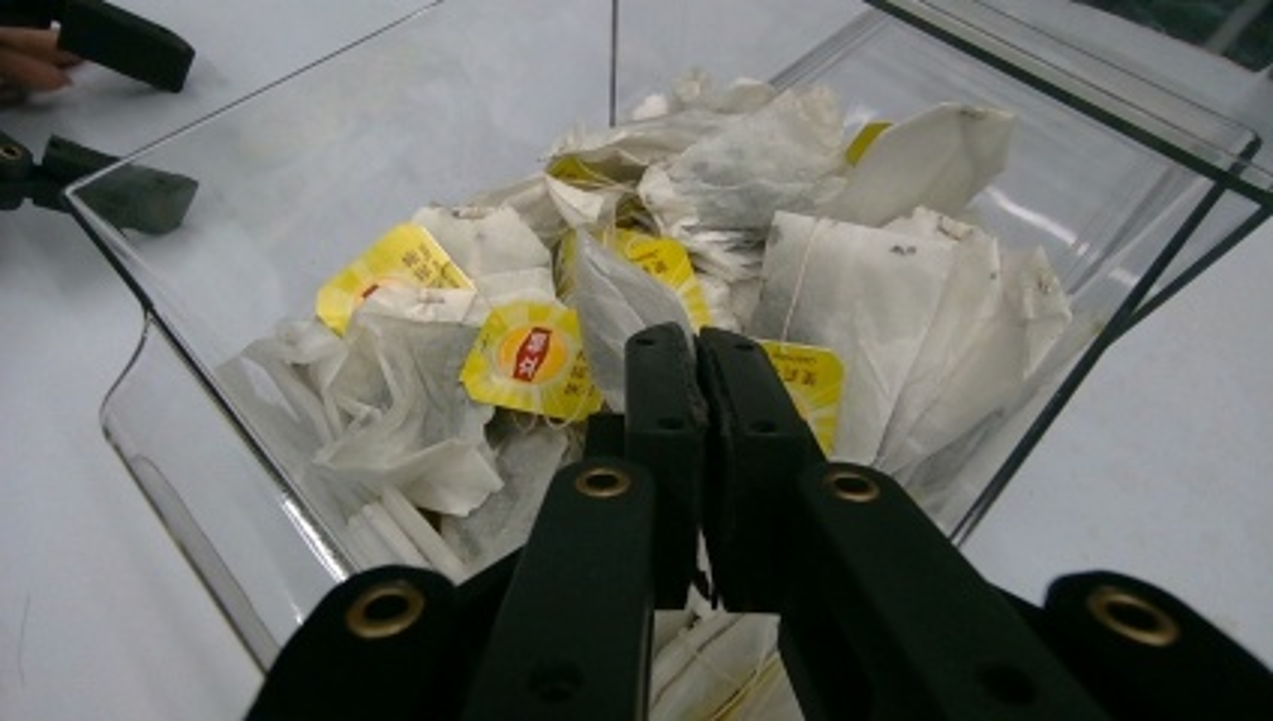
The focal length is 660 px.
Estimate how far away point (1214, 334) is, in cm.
22.7
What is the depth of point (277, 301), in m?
0.22
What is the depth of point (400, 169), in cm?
25.8
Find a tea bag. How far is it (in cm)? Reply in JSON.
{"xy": [854, 277], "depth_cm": 14.2}
